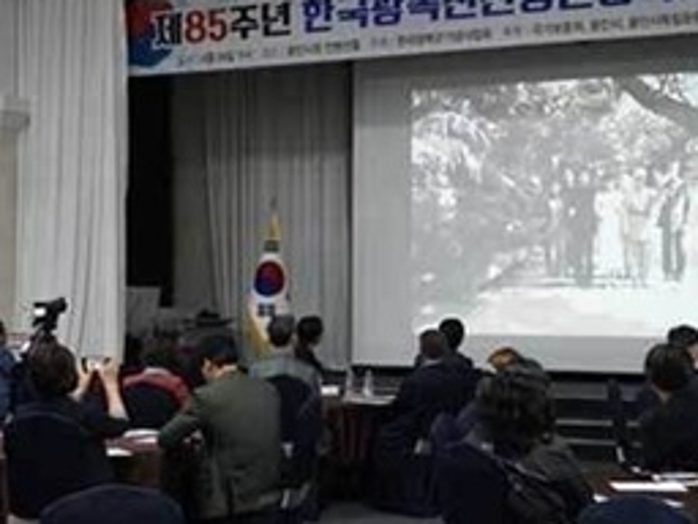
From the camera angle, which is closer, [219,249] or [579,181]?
[579,181]

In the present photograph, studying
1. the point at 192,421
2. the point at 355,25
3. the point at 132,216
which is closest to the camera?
the point at 192,421

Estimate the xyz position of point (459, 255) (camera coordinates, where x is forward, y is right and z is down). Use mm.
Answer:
(10199, 898, -53)

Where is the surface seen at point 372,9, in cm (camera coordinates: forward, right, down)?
(915, 17, -182)

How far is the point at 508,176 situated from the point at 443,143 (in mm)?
629

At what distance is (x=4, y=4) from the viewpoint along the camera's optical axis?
10565 mm

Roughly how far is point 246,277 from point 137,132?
64.7 inches

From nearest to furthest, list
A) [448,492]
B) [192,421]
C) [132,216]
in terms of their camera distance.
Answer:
[448,492] < [192,421] < [132,216]

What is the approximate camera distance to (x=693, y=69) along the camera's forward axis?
9.26m

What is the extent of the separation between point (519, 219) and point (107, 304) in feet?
11.1

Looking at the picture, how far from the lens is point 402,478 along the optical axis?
7.47m

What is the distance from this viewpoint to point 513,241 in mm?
9984

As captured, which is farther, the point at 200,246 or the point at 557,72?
the point at 200,246

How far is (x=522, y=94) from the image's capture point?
9891 mm

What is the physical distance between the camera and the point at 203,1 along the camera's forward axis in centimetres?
984

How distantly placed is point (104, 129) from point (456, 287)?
311cm

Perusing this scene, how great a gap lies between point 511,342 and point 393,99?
224cm

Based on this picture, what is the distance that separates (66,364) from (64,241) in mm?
5614

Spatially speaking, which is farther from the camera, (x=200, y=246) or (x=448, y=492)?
(x=200, y=246)

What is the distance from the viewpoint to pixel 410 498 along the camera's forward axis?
7.42m

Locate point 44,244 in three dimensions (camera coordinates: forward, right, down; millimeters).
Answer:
(10403, -2499, -142)

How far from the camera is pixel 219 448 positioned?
17.8 ft

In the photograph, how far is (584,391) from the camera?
31.6 feet
